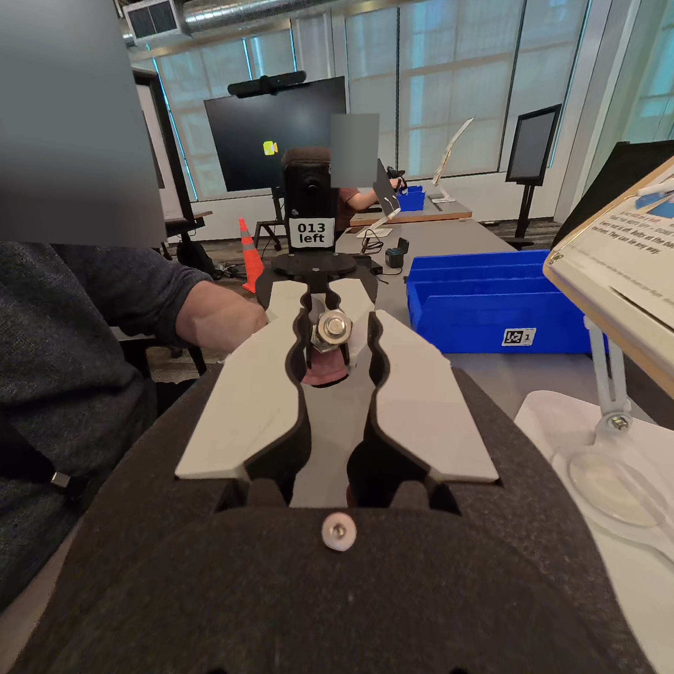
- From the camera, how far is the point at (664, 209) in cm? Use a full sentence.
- The range from the camera to the point at (664, 209) is 21 cm.
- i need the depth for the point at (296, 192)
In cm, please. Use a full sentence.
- Seen from the camera, the point at (296, 192) lies at a depth of 22 cm.
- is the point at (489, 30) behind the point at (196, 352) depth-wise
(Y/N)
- Y
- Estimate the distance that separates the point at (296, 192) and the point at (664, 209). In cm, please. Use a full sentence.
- The 3D distance between the point at (296, 192) and the point at (664, 209) comes to 28 cm.
